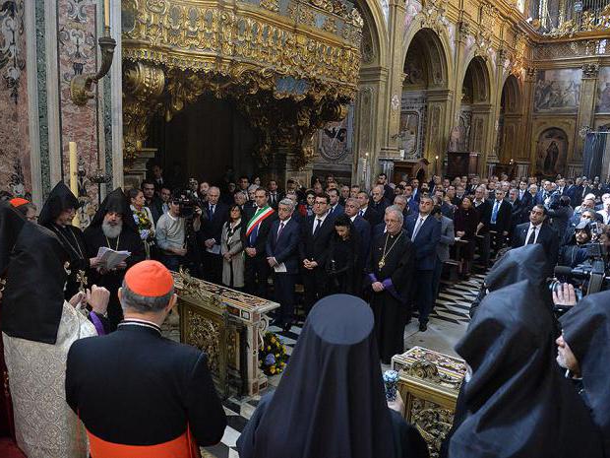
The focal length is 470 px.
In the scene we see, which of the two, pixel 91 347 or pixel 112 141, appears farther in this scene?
pixel 112 141

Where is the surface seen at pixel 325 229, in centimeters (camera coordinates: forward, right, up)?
(638, 27, 0)

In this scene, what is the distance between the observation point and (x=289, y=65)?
27.2 ft

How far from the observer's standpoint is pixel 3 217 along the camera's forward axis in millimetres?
2633

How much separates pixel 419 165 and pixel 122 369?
16322 mm

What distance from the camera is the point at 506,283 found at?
311 cm

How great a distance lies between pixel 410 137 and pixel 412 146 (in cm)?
38

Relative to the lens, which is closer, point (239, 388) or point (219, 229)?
point (239, 388)

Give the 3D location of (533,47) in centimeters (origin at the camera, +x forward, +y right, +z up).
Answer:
(2680, 1292, 1022)

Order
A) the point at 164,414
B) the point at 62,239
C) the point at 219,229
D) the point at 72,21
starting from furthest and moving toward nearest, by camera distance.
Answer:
1. the point at 219,229
2. the point at 72,21
3. the point at 62,239
4. the point at 164,414

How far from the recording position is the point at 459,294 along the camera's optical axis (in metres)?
8.74

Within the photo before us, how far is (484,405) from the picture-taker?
63.4 inches

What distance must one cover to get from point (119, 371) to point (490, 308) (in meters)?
1.46

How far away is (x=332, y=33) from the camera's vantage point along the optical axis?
916 centimetres

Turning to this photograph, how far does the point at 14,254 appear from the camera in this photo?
7.97 feet

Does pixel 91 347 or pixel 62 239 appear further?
pixel 62 239

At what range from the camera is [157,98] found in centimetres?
732

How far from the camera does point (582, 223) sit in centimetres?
634

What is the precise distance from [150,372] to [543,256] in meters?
2.42

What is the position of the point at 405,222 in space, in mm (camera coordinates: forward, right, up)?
(7062, 1501, 103)

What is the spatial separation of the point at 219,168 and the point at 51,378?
10.4m

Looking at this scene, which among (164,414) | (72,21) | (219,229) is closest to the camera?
(164,414)

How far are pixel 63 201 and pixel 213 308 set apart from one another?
5.60ft
